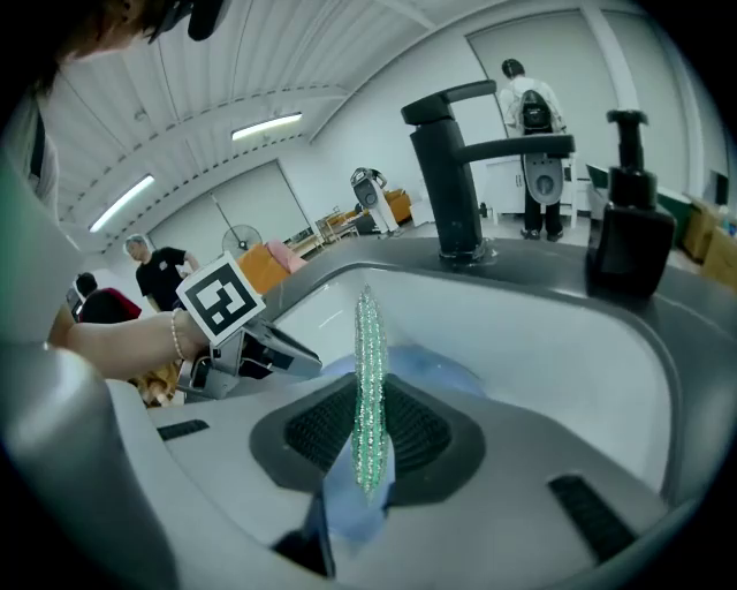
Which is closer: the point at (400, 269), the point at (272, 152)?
The point at (400, 269)
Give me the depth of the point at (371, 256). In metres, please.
Approximately 0.316 m
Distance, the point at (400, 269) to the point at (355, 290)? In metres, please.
Approximately 0.119 m
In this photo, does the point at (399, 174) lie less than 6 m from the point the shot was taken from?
Yep
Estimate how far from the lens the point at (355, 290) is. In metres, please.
Approximately 0.334 m
